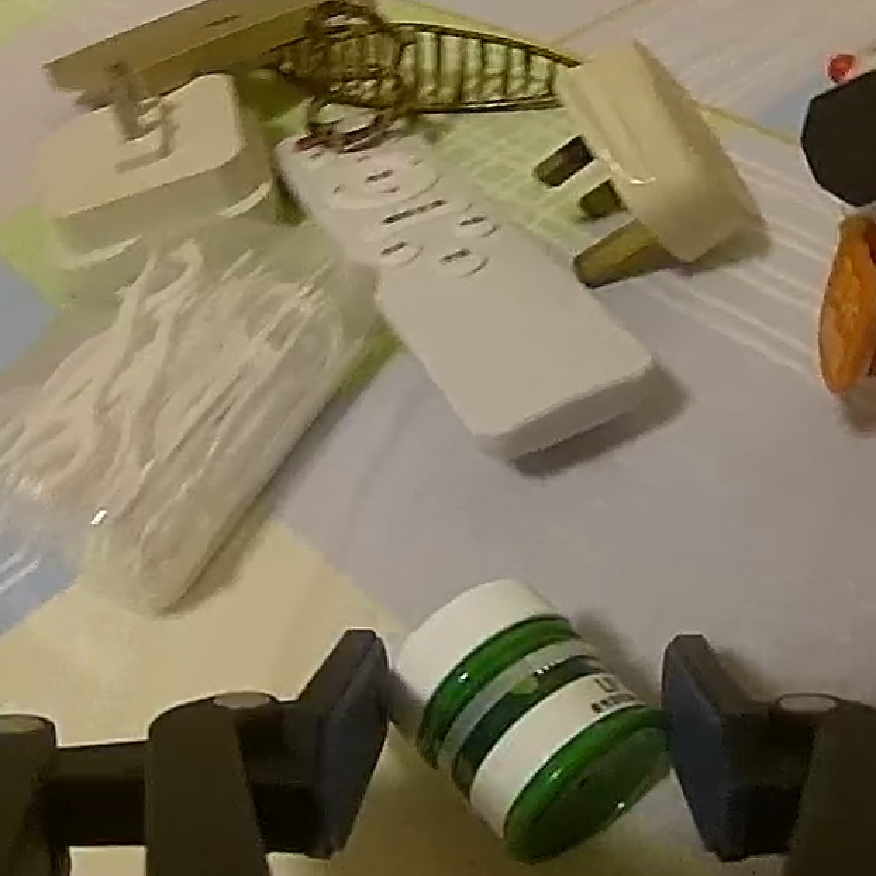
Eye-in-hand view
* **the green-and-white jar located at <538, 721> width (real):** 2.7 centimeters
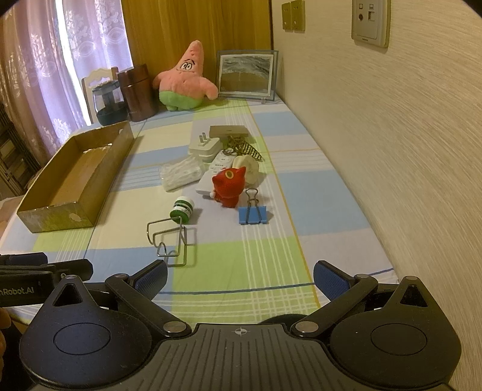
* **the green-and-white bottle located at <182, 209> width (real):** 3.1 centimeters
